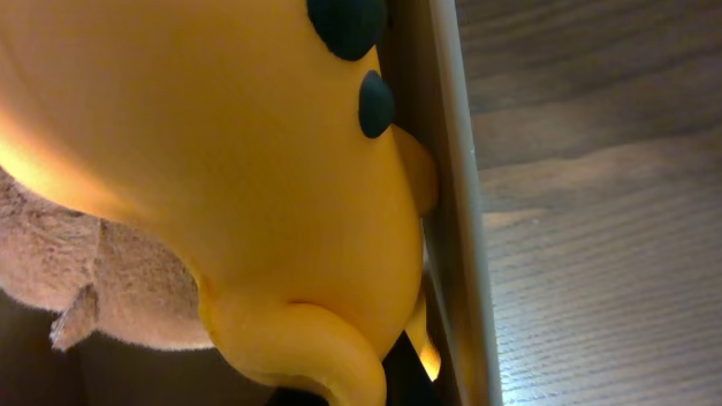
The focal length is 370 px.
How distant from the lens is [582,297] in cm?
16.9

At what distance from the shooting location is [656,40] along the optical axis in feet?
0.529

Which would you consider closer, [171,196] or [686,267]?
[171,196]

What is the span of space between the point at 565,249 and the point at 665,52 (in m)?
0.094

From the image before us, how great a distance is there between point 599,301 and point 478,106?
0.340 feet

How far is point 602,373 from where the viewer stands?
170 mm

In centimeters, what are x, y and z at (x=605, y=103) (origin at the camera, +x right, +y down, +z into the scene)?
(10.7, -4.4, 16.4)

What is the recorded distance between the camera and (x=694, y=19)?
0.524ft

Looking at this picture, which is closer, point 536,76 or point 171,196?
point 171,196

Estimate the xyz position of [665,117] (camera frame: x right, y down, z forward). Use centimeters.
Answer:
(13.2, -3.7, 16.3)

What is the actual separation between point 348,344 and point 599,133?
157 millimetres

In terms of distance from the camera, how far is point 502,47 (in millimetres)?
166

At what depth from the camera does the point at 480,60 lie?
16.7 centimetres

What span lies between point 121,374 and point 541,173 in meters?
0.228

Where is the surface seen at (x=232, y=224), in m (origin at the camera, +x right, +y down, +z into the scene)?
(-0.022, 0.004, 0.065)

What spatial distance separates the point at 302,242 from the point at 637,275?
6.65 inches

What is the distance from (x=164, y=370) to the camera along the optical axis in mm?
186

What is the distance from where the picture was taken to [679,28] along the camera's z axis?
160 millimetres

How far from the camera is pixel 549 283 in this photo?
17.0 centimetres

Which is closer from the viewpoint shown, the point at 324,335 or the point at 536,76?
the point at 324,335

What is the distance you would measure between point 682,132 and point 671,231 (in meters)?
0.043
